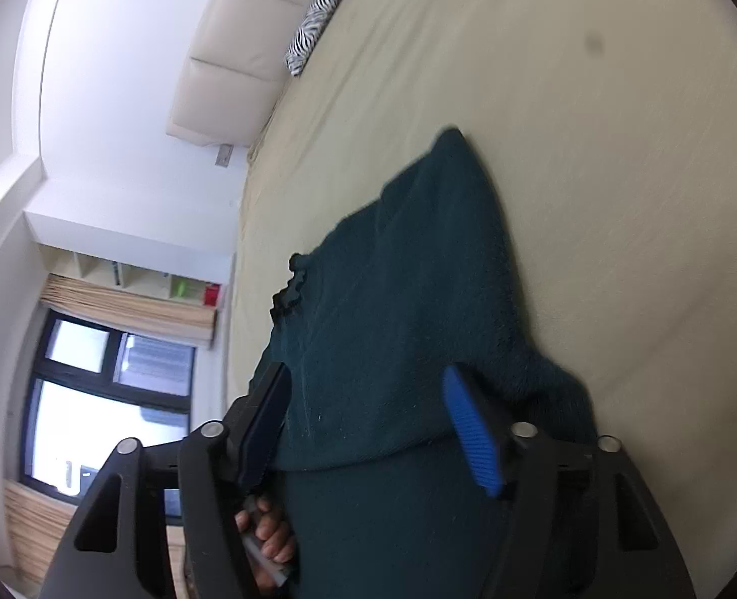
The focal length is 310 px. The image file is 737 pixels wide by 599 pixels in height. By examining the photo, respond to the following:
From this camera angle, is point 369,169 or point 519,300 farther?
point 369,169

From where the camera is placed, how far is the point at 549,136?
0.126 meters

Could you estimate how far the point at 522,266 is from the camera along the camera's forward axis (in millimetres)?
138

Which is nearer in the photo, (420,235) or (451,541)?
(451,541)

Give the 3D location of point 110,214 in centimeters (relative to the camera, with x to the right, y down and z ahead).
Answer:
(-197.6, -63.0, 172.3)

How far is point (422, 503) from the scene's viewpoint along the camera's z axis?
154 mm

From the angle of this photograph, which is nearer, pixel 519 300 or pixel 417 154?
pixel 519 300

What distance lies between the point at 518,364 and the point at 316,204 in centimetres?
38.8

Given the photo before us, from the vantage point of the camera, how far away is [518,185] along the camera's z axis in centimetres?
14.3

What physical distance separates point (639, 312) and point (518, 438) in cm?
6.8

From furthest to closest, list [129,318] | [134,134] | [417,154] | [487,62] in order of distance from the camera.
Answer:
1. [129,318]
2. [134,134]
3. [417,154]
4. [487,62]

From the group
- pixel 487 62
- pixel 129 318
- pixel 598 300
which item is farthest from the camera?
pixel 129 318

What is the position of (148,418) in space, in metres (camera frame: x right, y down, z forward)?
(-2.067, 1.134, 2.247)

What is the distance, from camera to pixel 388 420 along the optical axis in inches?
7.37

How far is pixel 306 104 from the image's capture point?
0.719 meters

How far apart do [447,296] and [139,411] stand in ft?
10.464

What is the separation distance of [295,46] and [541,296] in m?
1.507

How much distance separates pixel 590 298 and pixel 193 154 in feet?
7.831

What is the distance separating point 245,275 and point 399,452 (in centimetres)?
91.0

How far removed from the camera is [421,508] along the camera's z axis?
15.4 cm

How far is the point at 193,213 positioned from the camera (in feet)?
6.872

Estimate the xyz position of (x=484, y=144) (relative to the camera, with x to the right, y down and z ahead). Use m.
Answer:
(0.072, -0.096, 0.168)

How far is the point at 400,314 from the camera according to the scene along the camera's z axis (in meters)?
0.201
